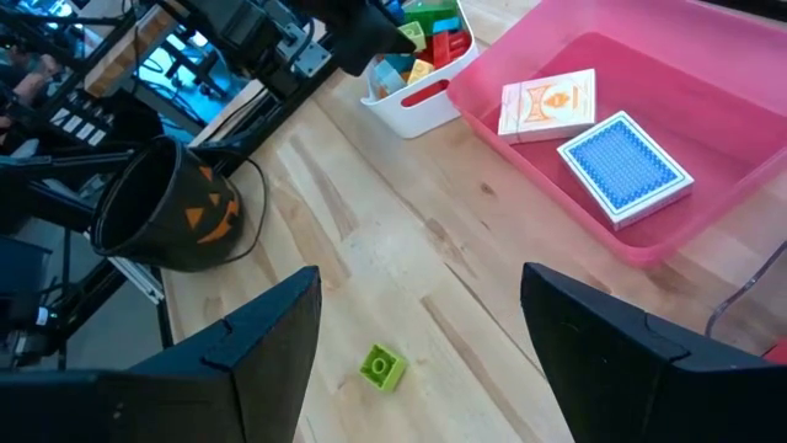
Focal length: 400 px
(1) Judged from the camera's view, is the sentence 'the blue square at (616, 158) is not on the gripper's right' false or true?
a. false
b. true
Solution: a
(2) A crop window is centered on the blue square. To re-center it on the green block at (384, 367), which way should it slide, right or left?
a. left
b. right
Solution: a
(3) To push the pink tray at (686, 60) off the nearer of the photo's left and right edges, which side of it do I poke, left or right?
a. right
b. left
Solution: b
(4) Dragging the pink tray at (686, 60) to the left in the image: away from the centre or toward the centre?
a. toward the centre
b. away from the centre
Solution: a
